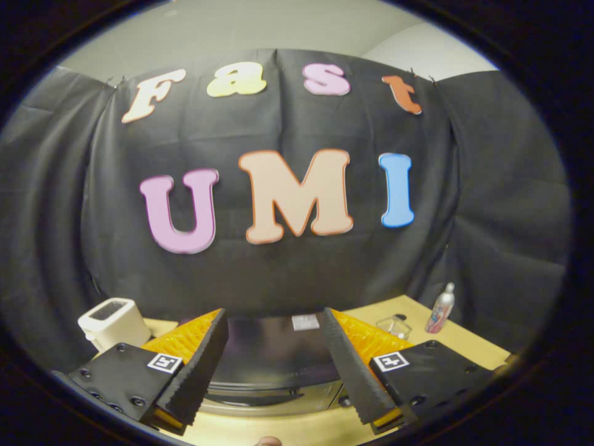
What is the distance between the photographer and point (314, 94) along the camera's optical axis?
0.604m

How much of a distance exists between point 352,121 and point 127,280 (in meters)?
1.095

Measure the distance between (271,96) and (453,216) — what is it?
0.988m

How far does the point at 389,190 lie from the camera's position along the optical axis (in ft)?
2.263

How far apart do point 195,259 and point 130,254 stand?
0.902ft

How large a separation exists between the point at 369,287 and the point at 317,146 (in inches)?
24.39

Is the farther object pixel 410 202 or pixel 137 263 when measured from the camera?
pixel 410 202

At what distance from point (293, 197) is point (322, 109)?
0.389m

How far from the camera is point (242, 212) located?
603 mm

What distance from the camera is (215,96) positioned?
0.543 metres

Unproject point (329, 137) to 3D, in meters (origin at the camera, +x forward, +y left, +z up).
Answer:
(0.629, -0.115, 0.331)

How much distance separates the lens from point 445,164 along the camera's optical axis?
0.724 m

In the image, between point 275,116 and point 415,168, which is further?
point 415,168

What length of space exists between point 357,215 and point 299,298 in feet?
1.265

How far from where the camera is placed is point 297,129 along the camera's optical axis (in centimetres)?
60.8

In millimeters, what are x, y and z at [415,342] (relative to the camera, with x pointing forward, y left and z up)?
(411, -355, -384)

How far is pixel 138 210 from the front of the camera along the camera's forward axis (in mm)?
537

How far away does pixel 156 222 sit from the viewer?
55.4 centimetres

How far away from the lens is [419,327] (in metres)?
0.478

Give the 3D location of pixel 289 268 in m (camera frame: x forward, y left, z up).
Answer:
(0.648, 0.022, -0.170)
